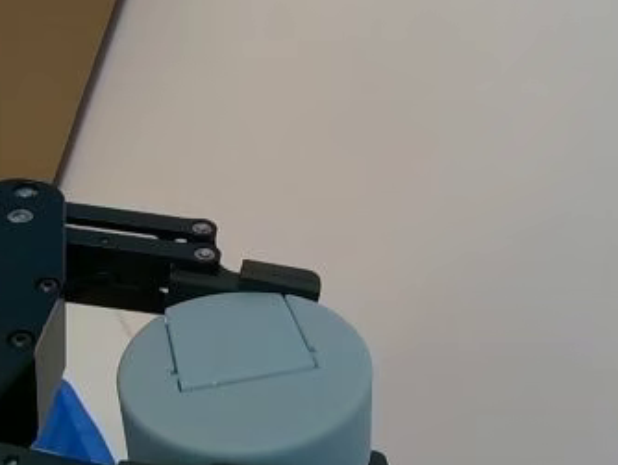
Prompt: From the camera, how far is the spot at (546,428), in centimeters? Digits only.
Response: 36.5

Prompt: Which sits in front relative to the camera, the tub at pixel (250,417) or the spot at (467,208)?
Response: tub at pixel (250,417)

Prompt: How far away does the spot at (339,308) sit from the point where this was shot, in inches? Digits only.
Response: 18.6

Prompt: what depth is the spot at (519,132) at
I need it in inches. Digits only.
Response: 15.4

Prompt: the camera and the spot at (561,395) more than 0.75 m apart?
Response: no

